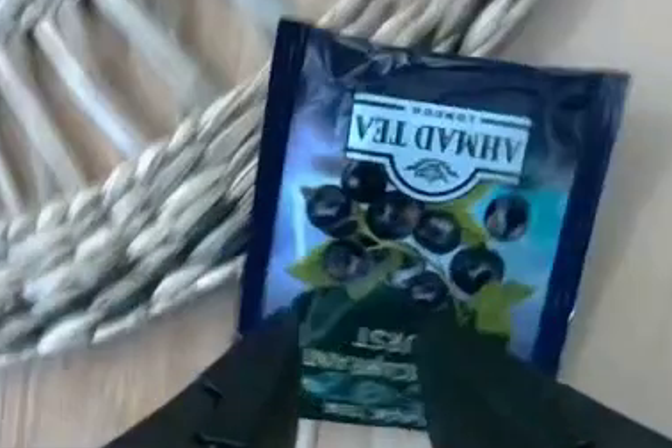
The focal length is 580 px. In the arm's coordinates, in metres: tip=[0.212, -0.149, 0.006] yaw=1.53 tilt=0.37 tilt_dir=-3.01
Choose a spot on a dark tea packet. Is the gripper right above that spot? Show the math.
Dark tea packet: pixel (427, 219)
Where the gripper would land: (368, 340)
Error right in the image ≈ 0.010 m
Error up in the image ≈ 0.022 m
Image right, in the arm's axes = (cos(yaw), sin(yaw)) = (cos(1.53), sin(1.53)) = (0.041, 0.999)
Image up, in the arm's axes = (-sin(yaw), cos(yaw)) = (-0.999, 0.041)
Move = error right · image right + error up · image up = 0.010 · (0.041, 0.999) + 0.022 · (-0.999, 0.041) = (-0.022, 0.011) m
Target = tip + move = (0.212, -0.149) + (-0.022, 0.011) = (0.190, -0.138) m
Distance to move = √((-0.022)² + 0.011²) = 0.025 m
Lined up (within 0.02 m)? 0.025 ≥ 0.02, so no
